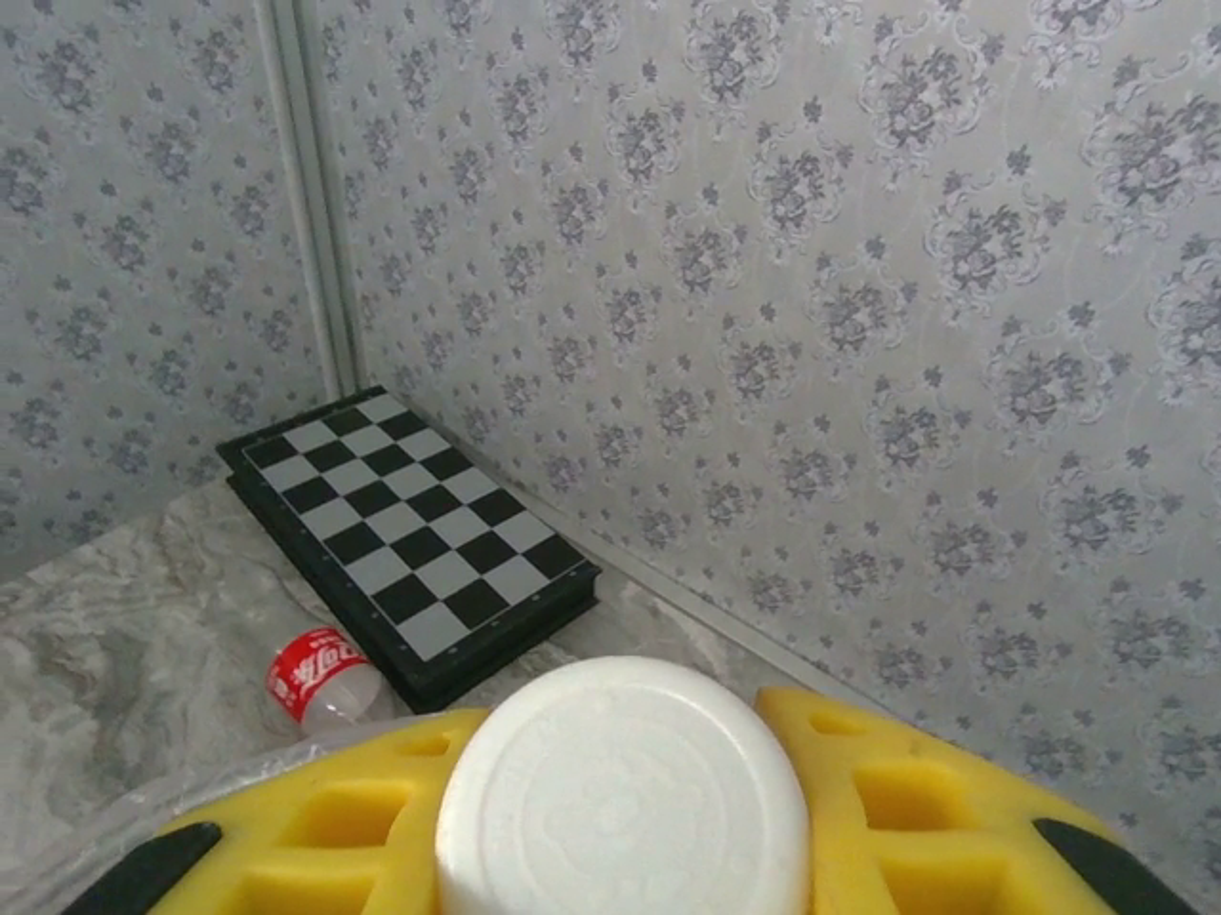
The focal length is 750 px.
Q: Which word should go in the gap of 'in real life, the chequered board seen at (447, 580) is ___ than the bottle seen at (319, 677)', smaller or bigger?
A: bigger
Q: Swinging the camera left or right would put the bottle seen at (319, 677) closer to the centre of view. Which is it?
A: left
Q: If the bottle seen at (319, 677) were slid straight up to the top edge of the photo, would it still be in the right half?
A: no
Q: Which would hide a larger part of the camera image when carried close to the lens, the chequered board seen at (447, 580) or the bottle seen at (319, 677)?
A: the chequered board
